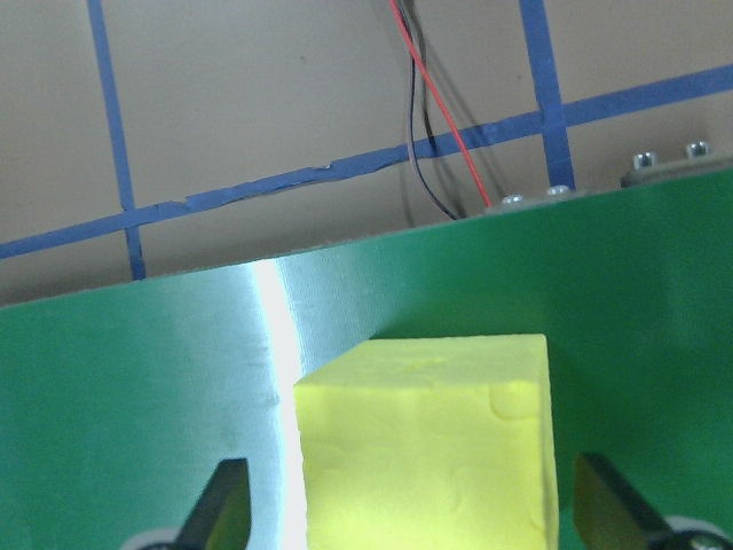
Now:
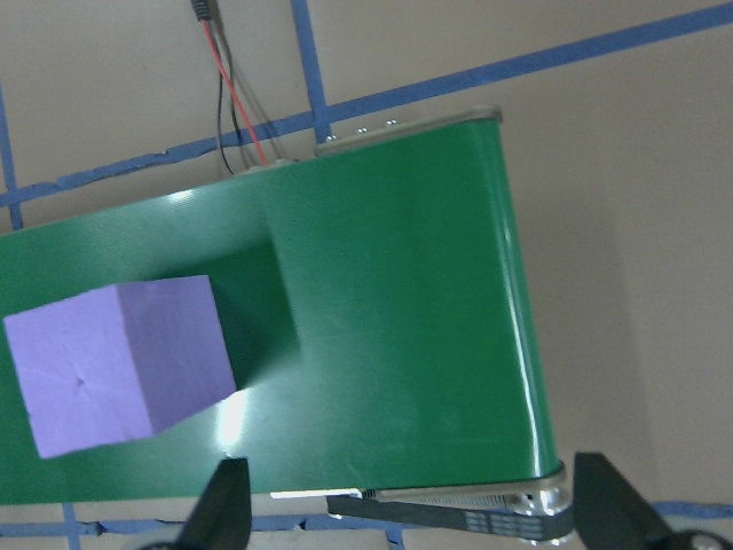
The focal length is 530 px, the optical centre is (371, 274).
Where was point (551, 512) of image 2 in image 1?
out of view
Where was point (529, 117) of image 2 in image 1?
out of view
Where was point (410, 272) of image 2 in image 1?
out of view
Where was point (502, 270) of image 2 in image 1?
out of view
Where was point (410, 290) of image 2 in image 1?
out of view
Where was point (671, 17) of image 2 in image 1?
out of view
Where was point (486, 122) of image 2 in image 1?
out of view
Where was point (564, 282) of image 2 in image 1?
out of view
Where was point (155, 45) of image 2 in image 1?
[317, 29]
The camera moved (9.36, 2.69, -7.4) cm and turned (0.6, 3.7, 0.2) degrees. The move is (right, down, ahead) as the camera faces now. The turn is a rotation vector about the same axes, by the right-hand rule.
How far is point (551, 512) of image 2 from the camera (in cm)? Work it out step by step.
Same point in image 1: out of view, so can't triangulate
Depth by eye ≈ 21.9 cm
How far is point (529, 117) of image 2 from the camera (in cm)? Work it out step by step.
Same point in image 1: out of view, so can't triangulate
Depth by eye ≈ 27.9 cm
